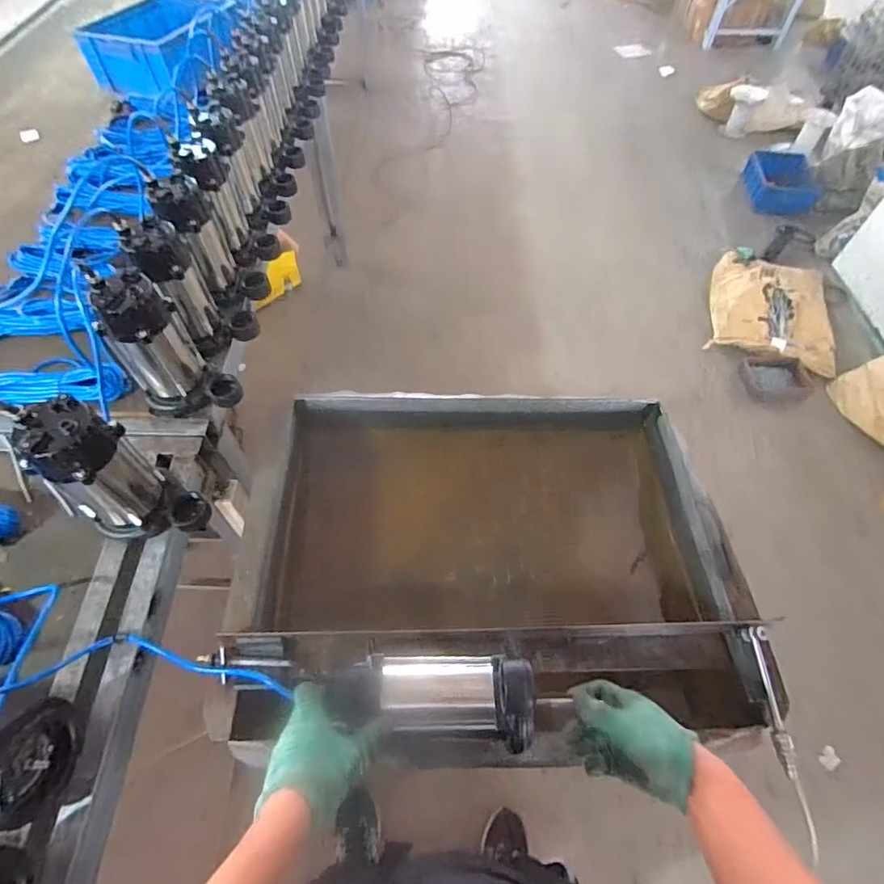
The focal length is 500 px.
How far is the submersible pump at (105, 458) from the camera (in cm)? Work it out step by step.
Endpoints: (0, 403), (204, 530)
Real span ~ 32.9 cm
Span in the image = sqrt((204 - 0)**2 + (530 - 403)**2) = 240 px
Depth = focal length * real span / span in the image = 500 * 32.9 / 240 = 68.5 cm
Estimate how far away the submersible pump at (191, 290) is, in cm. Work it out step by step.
Endpoints: (123, 219), (226, 350)
Real span ~ 30.3 cm
Span in the image = sqrt((226 - 123)**2 + (350 - 219)**2) = 167 px
Depth = focal length * real span / span in the image = 500 * 30.3 / 167 = 90.7 cm
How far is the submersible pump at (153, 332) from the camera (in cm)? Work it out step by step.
Endpoints: (85, 266), (205, 407)
Real span ~ 30.1 cm
Span in the image = sqrt((205 - 85)**2 + (407 - 266)**2) = 185 px
Depth = focal length * real span / span in the image = 500 * 30.1 / 185 = 81.4 cm
